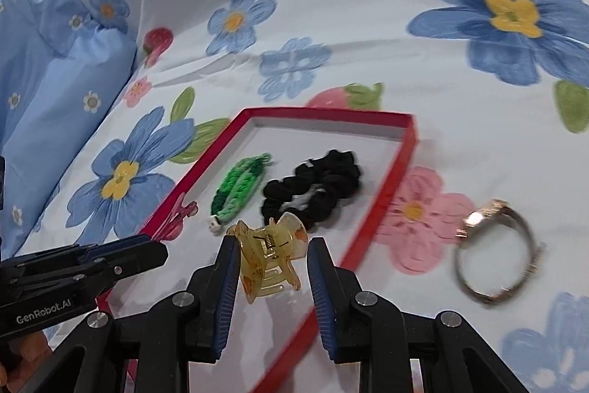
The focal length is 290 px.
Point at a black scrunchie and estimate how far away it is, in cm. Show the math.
Position in the image: (334, 174)
Edges: (264, 219), (359, 168)
Size in the image = sqrt((359 - 264)^2 + (219 - 168)^2) = 108 px
Real size: about 8.4 cm
Distance = focal length * real size / size in the image = 290 * 8.4 / 108 = 22.6 cm
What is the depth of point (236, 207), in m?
0.267
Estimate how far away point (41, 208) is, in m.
0.485
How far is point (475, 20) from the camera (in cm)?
24.7
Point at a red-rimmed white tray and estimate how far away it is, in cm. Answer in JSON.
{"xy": [271, 333], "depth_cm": 17.4}
